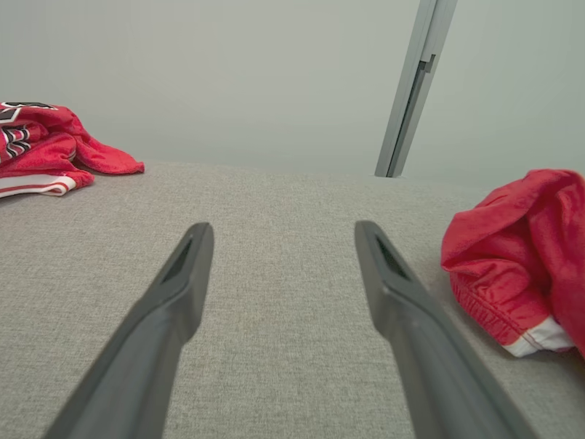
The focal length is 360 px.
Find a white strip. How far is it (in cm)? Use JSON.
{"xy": [546, 336], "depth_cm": 21.3}
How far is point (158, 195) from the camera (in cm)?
35.3
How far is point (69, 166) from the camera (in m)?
0.346
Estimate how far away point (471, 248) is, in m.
0.235
